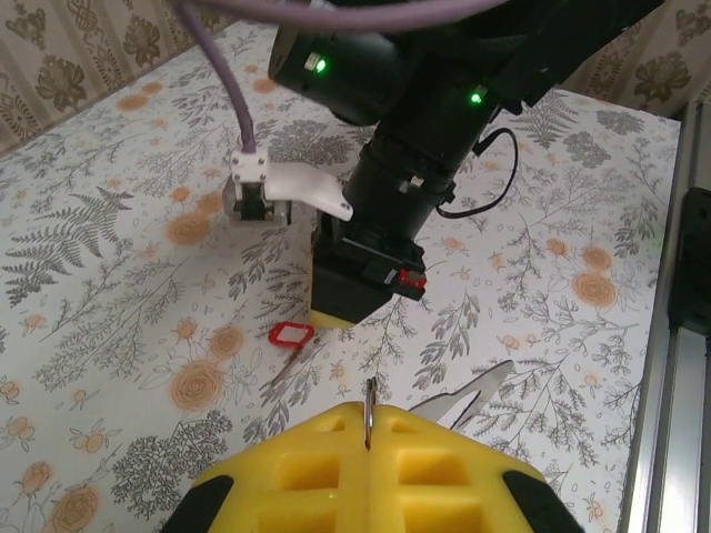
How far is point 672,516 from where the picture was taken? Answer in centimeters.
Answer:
Looking through the camera, point 672,516 is about 28.8 cm away.
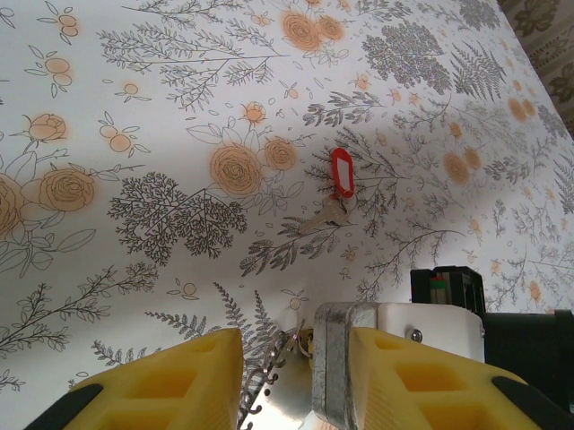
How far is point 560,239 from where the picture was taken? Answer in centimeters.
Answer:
Looking through the camera, point 560,239 is about 45.0 cm away.
